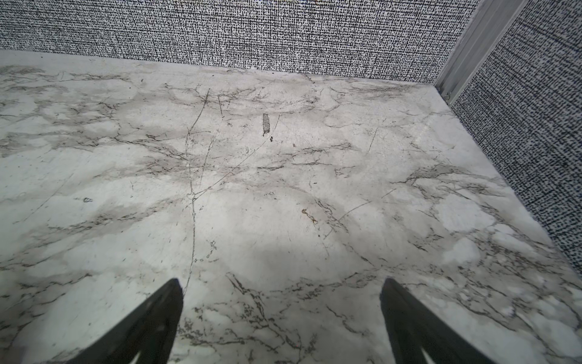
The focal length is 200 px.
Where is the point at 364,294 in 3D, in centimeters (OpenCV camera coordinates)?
(6.4, 8.7, 15.8)

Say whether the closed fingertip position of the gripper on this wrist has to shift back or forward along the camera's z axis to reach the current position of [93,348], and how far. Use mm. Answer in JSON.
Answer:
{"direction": "back", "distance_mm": 35}

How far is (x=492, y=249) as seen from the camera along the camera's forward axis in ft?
0.609

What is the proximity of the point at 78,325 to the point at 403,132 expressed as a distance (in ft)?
1.220

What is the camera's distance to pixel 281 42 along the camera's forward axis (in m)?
0.381

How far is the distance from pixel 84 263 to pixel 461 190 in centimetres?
36.6

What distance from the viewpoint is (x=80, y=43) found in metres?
0.402

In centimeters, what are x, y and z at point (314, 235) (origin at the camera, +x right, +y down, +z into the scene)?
(2.9, 5.1, 18.6)

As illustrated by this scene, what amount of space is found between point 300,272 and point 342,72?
37.5 cm

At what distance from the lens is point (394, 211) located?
20.5cm

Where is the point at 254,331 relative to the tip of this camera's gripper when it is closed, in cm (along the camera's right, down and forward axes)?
(-1.8, 5.1, 4.7)

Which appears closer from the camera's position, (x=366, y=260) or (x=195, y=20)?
(x=366, y=260)

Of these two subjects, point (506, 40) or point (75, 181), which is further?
point (506, 40)

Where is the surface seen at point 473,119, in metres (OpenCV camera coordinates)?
(0.339, -0.093, 0.361)

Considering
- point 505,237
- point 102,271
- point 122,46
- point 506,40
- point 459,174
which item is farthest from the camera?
point 122,46

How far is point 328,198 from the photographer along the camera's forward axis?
21.1 cm

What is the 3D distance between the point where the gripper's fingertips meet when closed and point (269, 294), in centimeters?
7.1

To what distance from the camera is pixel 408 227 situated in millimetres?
195

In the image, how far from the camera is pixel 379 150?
0.258 m

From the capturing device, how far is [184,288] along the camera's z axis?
0.155m

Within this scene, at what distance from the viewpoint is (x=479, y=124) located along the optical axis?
1.145 feet

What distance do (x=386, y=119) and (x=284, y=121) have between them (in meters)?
0.151

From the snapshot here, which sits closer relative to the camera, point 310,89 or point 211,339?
point 211,339

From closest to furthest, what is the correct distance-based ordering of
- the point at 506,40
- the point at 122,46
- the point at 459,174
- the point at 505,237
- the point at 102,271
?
the point at 102,271 < the point at 505,237 < the point at 459,174 < the point at 506,40 < the point at 122,46

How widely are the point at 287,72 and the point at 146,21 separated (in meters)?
0.272

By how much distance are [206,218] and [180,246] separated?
0.030 meters

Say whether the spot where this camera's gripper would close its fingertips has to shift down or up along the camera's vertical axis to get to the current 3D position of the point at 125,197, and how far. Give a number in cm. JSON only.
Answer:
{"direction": "up", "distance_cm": 3.0}
